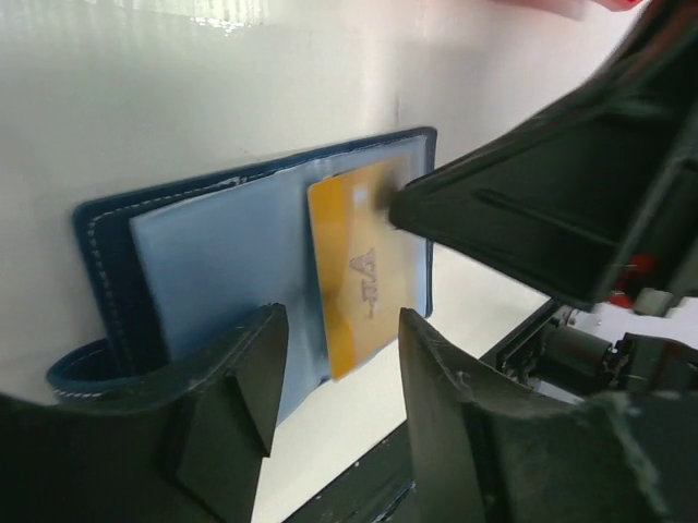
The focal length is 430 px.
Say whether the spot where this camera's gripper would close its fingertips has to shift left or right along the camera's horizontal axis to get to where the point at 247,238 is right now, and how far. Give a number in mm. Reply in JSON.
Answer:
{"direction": "left", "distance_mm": 30}

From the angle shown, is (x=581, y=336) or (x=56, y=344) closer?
(x=56, y=344)

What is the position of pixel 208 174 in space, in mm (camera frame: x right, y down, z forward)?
(-43, -27, 128)

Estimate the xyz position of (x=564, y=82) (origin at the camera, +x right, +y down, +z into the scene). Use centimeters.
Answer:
(15.1, -13.2, 30.3)

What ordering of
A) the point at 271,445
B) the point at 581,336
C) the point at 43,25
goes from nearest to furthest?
the point at 43,25, the point at 271,445, the point at 581,336

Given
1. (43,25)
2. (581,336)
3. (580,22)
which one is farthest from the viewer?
(581,336)

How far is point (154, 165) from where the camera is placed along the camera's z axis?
0.380ft

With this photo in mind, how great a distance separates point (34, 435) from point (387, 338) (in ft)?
0.581

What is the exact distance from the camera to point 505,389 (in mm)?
77

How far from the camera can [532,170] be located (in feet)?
0.464

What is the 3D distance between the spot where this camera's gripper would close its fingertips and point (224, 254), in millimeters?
44

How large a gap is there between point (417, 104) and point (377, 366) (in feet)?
0.440

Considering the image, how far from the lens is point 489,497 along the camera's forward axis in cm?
5.7

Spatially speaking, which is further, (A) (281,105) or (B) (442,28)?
(B) (442,28)

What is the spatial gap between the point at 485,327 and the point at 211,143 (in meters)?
0.265

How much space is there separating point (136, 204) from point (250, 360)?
53 millimetres

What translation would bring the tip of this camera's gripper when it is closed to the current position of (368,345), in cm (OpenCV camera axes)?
(1.1, 2.1, 4.9)

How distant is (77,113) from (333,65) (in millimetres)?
84

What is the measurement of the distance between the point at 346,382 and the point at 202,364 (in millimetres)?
133

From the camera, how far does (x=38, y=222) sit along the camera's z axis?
100mm

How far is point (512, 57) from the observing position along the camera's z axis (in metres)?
0.240

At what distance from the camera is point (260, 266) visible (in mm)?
144

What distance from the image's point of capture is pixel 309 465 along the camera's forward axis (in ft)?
0.695

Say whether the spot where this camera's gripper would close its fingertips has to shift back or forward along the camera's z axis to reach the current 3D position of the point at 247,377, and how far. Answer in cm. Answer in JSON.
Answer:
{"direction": "back", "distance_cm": 5.0}

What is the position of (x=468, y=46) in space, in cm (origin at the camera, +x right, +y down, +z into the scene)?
(5.6, -10.7, 20.6)

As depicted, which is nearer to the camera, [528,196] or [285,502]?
[528,196]

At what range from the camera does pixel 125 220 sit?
11.3cm
